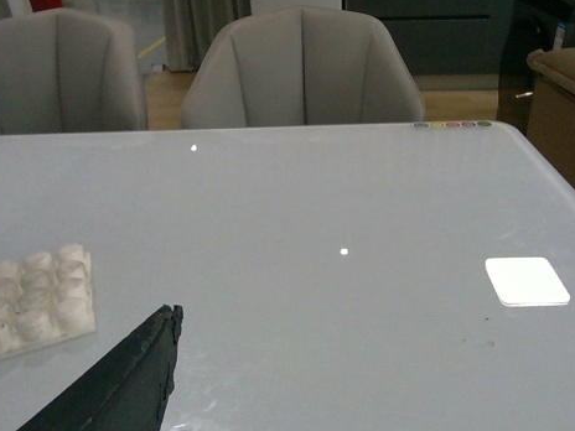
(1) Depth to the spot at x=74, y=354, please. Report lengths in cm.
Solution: 44.7 centimeters.
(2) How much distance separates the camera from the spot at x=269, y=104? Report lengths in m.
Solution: 1.026 meters.
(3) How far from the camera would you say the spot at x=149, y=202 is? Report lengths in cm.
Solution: 68.1 centimeters.
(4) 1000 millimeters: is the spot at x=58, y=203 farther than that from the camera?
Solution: No.
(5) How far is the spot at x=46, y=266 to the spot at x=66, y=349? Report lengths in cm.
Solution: 11.4 centimeters.
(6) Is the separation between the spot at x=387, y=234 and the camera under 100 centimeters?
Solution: Yes.
